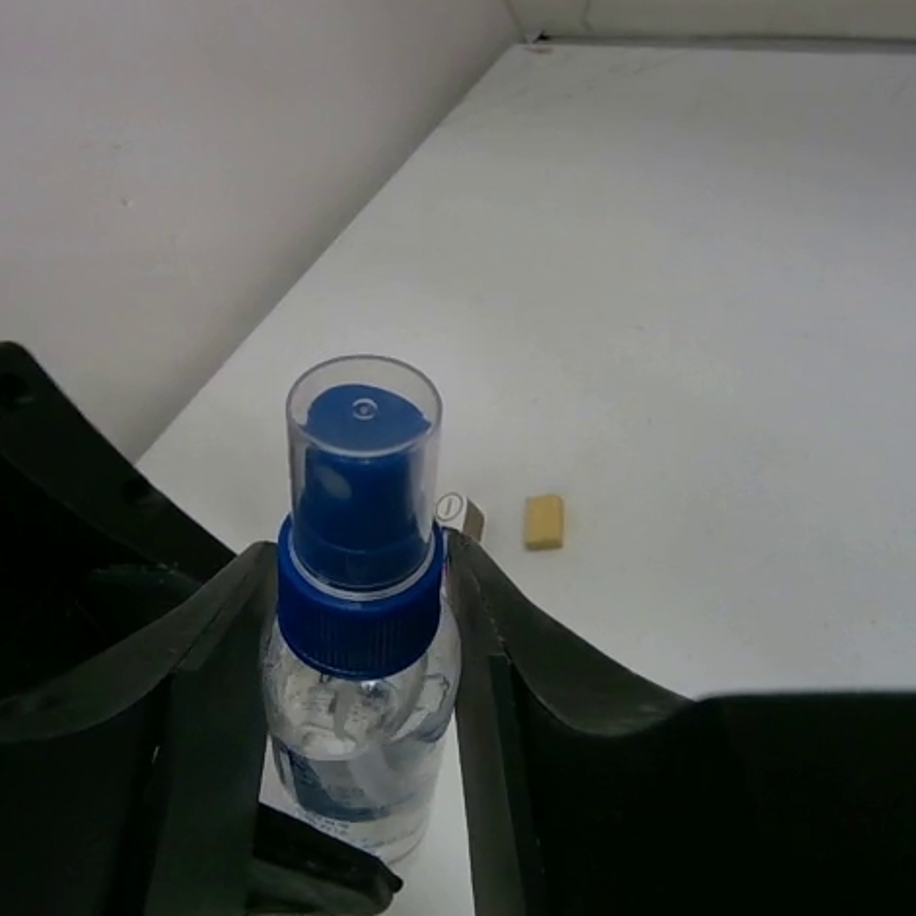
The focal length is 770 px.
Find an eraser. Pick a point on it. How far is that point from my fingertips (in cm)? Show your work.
Where the fingertips would meet: pixel (365, 554), depth ≈ 14.9 cm
Eraser: pixel (547, 512), depth ≈ 48.3 cm
Forward = object depth - fingertip depth = 48.3 - 14.9 = 33.4 cm
Right of the fingertips ≈ 10.2 cm
Down from the fingertips ≈ 1.7 cm
Straight-line distance = sqrt(forward^2 + right^2 + down^2) = sqrt(33.4^2 + 10.2^2 + 1.7^2) = 35.0 cm
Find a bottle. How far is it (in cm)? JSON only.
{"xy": [360, 642], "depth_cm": 11.9}
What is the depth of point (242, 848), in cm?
10.4
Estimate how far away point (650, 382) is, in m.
0.507
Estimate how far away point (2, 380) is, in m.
0.156
